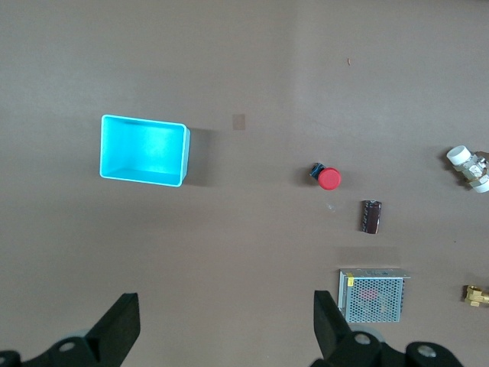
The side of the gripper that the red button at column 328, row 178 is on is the right.
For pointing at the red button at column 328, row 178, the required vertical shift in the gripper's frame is up.
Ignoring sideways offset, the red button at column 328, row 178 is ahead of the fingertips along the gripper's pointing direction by 34.5 cm.
